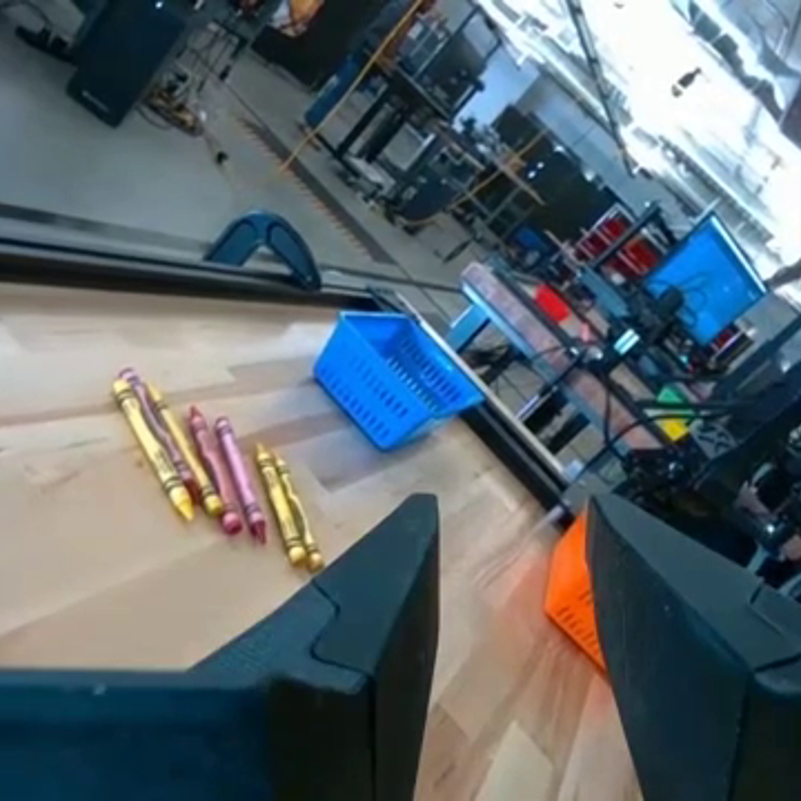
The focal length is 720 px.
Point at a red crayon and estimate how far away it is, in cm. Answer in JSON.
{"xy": [221, 421], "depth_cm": 42.3}
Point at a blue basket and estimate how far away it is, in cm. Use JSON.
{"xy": [386, 370], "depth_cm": 54.8}
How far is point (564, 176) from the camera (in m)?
4.42
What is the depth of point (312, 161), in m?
4.72
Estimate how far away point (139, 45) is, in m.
2.96
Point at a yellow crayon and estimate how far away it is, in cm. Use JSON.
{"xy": [123, 390], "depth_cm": 38.0}
